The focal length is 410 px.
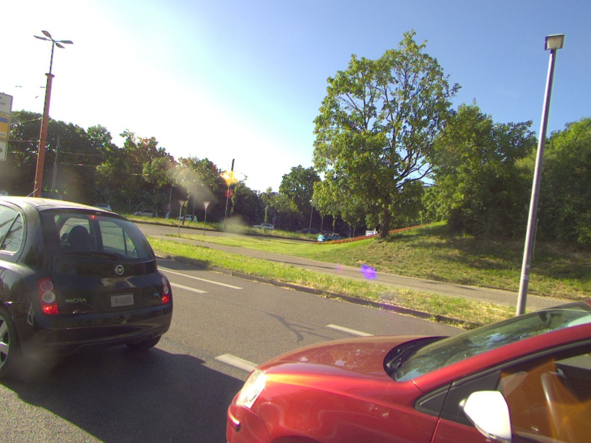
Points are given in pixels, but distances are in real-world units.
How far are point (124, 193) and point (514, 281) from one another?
69011 mm

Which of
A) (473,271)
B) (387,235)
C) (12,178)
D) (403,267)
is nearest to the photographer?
(473,271)

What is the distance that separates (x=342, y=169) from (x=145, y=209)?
5876 centimetres

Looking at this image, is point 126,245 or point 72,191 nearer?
point 126,245

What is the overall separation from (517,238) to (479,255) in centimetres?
242

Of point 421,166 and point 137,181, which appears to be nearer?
point 421,166

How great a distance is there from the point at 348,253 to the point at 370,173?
195 inches

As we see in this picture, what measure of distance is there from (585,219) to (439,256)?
606cm

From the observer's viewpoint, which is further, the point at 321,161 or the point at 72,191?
the point at 72,191

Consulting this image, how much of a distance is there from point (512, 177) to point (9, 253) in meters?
21.6

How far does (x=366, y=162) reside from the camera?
19790mm

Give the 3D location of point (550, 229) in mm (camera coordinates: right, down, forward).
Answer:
(11587, 367, 18981)

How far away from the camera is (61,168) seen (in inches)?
2415

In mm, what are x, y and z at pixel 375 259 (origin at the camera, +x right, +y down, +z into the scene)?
(4056, 1887, 20904)

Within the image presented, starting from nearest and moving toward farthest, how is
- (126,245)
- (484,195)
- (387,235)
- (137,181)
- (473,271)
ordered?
(126,245)
(473,271)
(484,195)
(387,235)
(137,181)

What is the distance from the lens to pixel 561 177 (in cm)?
1939

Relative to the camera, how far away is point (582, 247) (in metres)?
17.9

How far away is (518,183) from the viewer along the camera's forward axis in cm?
2044

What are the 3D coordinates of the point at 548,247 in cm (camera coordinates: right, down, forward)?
(1121, 114, 1852)

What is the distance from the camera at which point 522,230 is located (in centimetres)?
1938

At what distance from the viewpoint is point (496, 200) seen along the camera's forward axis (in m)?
20.2

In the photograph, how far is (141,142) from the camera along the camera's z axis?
7680 centimetres

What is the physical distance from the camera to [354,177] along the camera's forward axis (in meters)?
22.0
